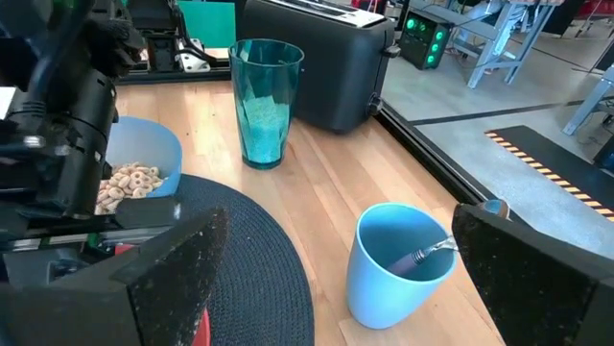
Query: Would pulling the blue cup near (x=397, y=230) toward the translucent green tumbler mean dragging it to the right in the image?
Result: no
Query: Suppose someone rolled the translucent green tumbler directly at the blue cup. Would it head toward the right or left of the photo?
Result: right
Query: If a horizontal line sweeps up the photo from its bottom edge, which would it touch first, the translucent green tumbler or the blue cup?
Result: the blue cup
